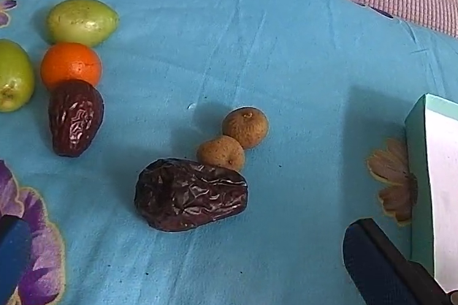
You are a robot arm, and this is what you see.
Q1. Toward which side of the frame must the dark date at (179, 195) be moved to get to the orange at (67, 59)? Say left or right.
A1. left

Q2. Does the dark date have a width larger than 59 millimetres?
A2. no

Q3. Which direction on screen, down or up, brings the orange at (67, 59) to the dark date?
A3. down

